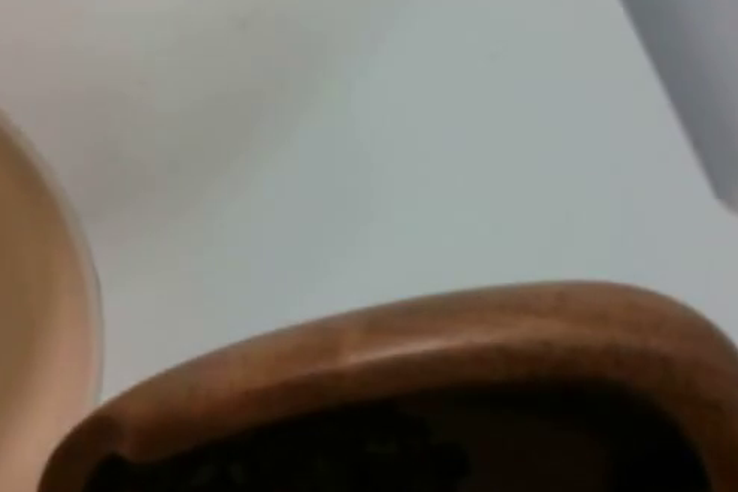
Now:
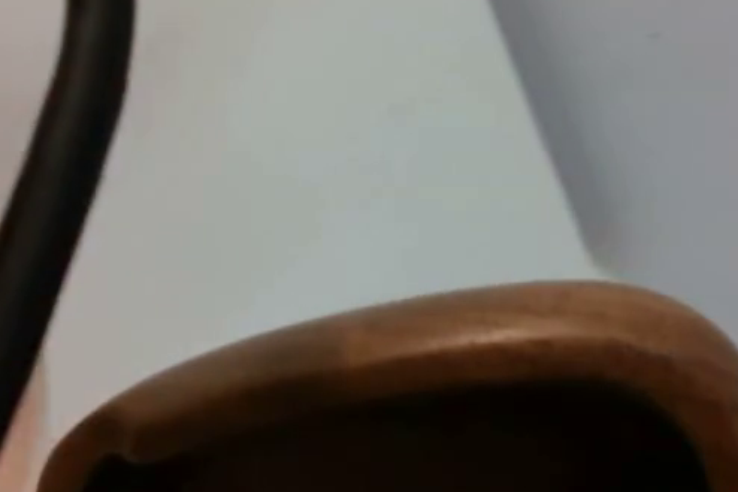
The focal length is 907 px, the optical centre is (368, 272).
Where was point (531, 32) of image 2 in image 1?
out of view
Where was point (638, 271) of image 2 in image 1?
out of view
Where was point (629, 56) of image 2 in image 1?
out of view
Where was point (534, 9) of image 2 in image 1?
out of view
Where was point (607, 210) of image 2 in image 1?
[734, 138]
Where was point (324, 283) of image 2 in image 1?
[424, 230]
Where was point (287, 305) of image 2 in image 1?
[387, 253]
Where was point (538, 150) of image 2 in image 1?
[650, 82]
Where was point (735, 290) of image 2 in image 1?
out of view
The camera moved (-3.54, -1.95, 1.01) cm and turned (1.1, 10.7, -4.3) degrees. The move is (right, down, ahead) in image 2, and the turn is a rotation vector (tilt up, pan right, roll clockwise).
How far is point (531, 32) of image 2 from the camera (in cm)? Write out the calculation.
Match in image 1: out of view, so can't triangulate
Estimated depth ~ 58.2 cm
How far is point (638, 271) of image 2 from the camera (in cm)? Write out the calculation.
Match in image 1: out of view, so can't triangulate
Estimated depth ~ 64.6 cm
